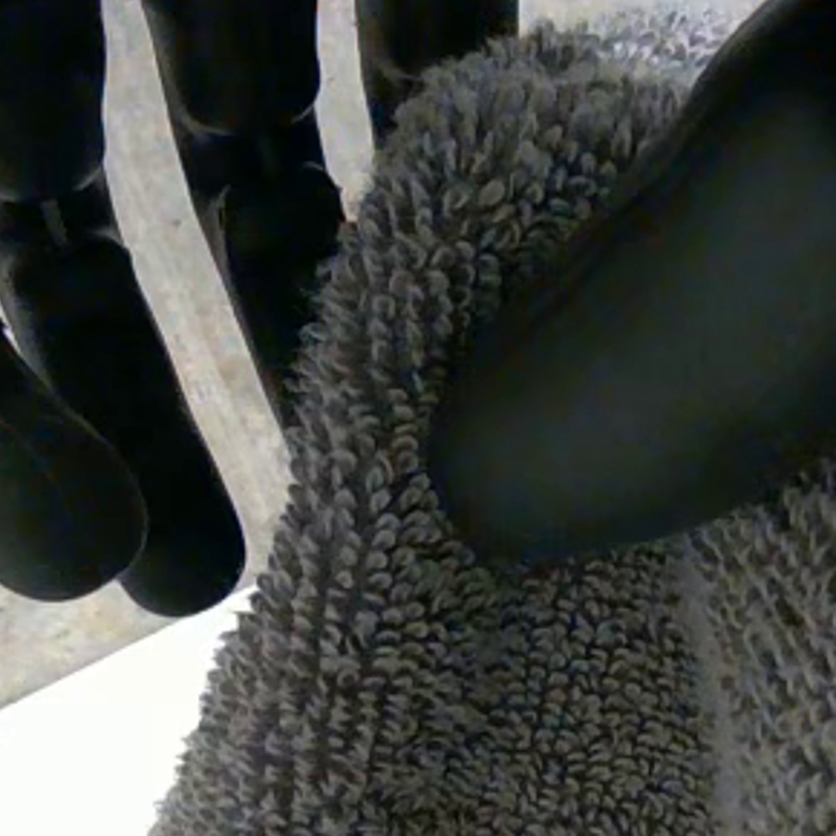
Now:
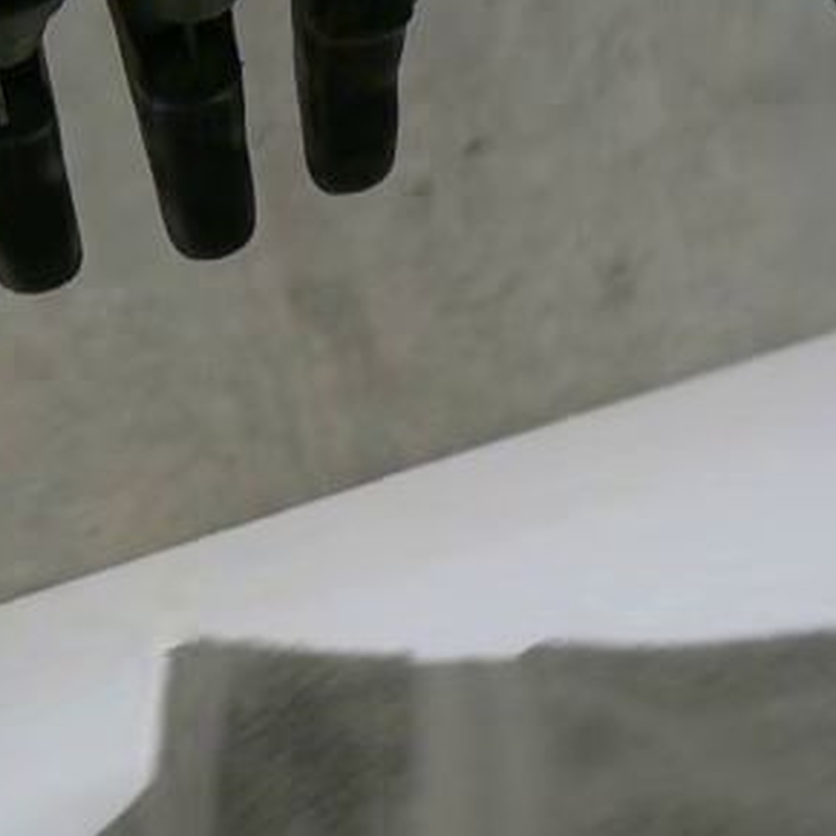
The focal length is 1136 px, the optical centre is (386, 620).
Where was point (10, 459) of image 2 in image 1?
out of view
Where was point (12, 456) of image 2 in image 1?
out of view
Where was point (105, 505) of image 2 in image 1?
[69, 607]
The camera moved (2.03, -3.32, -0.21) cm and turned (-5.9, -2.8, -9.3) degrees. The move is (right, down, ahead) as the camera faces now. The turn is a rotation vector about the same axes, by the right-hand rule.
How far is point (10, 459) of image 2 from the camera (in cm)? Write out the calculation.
Match in image 1: out of view, so can't triangulate
Depth by eye ≈ 60.8 cm
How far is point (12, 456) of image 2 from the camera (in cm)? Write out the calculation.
Match in image 1: out of view, so can't triangulate
Depth by eye ≈ 60.8 cm
